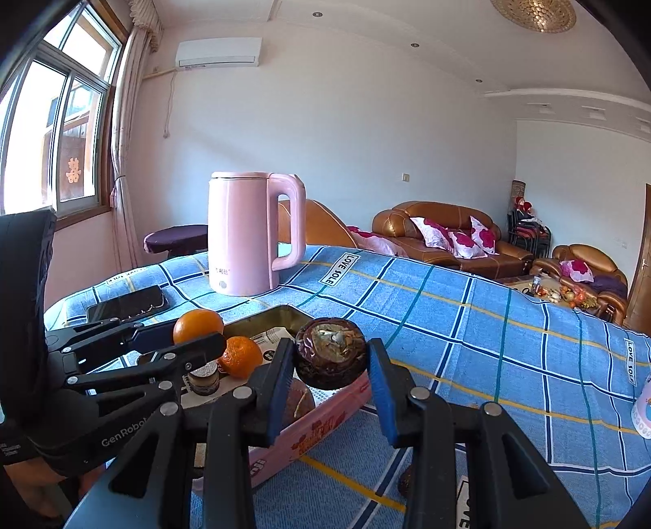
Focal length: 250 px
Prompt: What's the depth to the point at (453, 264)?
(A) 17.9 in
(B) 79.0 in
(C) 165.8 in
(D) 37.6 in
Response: B

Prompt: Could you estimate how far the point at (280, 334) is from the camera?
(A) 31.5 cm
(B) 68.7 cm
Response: A

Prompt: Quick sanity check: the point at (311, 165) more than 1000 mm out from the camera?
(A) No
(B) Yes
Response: B

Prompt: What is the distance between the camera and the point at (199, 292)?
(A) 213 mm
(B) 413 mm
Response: B

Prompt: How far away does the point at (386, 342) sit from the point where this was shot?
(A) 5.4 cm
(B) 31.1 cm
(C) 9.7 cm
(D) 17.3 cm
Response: B

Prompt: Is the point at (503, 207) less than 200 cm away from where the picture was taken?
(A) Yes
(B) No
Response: B

